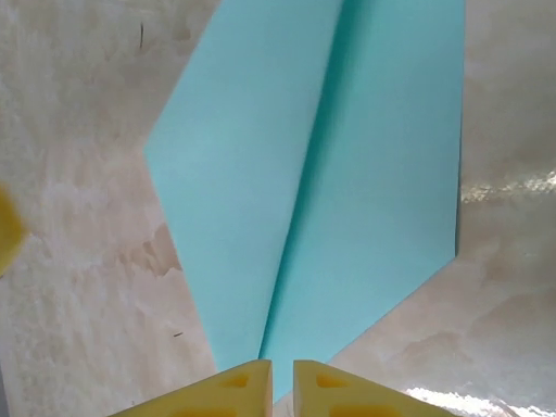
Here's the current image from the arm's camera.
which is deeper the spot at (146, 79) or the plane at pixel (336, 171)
the spot at (146, 79)

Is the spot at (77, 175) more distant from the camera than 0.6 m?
no

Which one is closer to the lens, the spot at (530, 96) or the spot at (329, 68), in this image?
the spot at (530, 96)

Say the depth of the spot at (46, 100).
0.322 m

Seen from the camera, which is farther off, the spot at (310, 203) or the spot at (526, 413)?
the spot at (310, 203)

